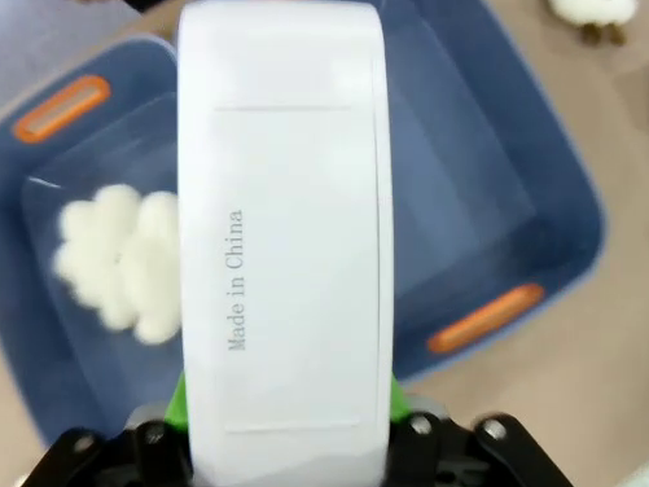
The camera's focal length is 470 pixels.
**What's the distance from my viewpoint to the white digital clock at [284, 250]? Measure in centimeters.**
roughly 10.3 cm

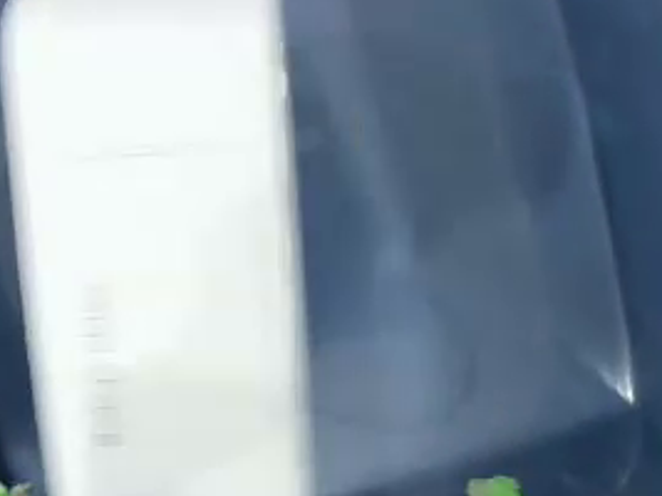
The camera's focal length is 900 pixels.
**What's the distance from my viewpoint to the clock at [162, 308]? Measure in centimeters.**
roughly 16.2 cm

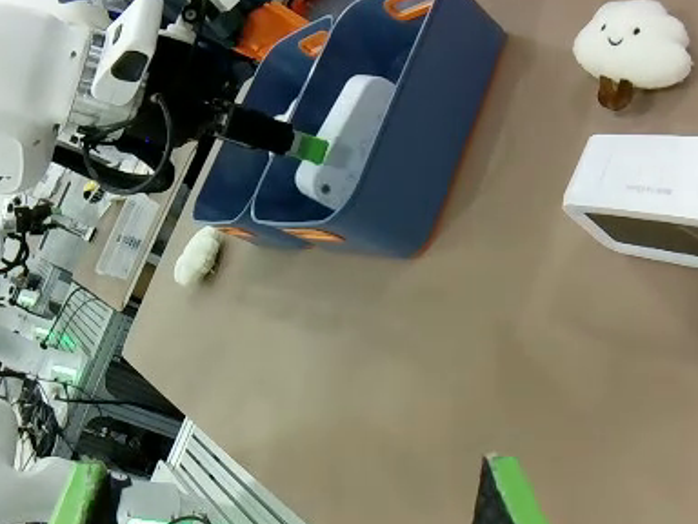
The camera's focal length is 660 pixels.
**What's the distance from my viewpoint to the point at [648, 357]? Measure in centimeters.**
roughly 36.1 cm

